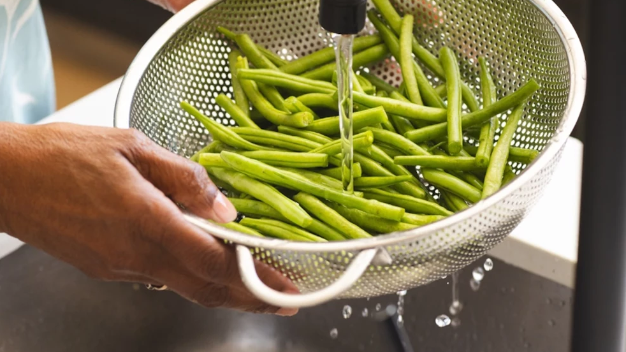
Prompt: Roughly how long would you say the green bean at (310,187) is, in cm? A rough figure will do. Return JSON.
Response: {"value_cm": 11}

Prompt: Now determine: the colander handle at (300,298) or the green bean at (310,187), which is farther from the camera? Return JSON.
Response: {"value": "green bean"}

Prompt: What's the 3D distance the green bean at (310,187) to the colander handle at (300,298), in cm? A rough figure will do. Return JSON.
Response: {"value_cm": 14}

